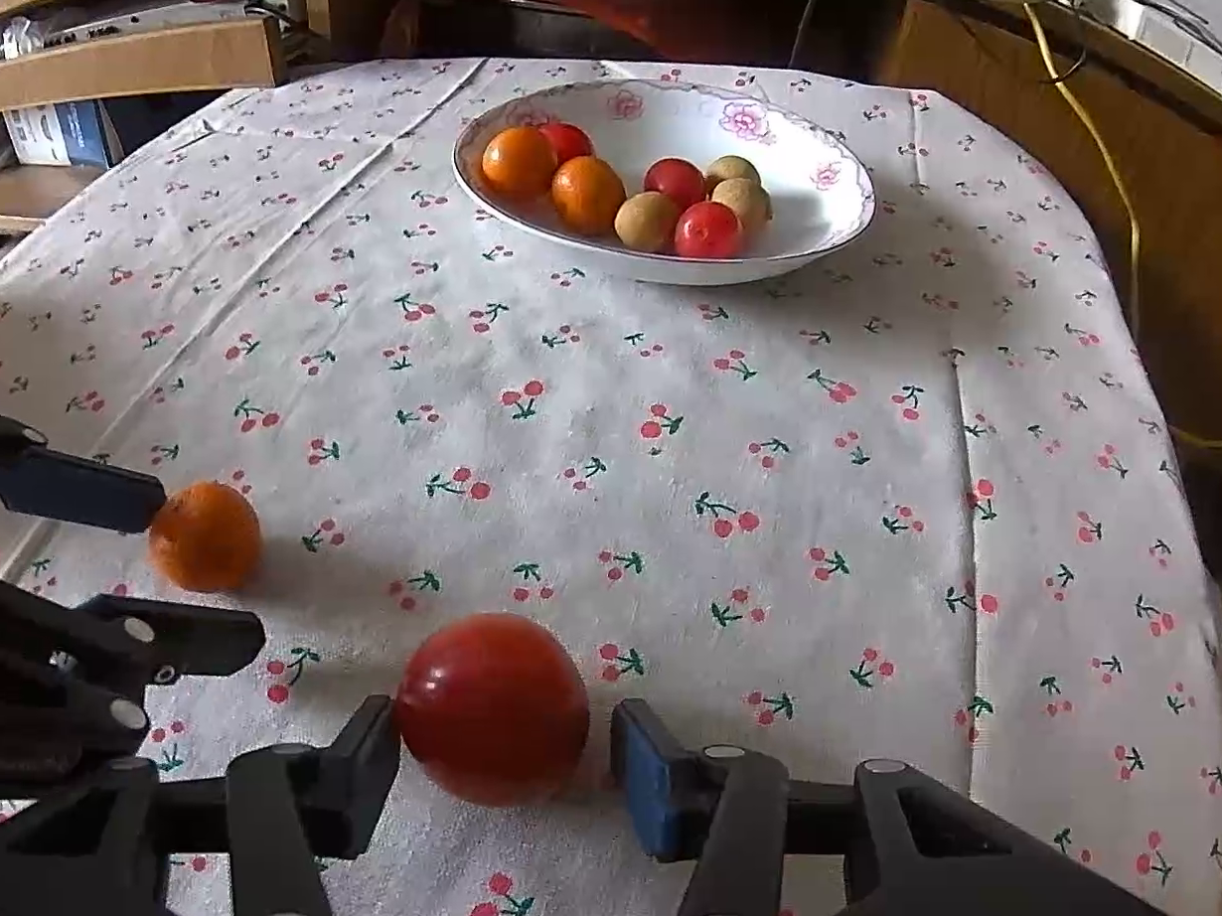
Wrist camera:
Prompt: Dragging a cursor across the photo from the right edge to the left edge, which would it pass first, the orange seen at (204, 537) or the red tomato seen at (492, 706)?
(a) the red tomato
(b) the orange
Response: (a)

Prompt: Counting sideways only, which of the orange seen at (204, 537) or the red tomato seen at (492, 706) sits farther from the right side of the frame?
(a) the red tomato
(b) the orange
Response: (b)

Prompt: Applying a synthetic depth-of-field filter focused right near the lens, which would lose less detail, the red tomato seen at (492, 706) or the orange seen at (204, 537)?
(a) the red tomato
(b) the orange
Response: (a)

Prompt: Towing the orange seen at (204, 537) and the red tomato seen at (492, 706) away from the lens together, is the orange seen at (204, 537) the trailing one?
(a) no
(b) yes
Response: (a)

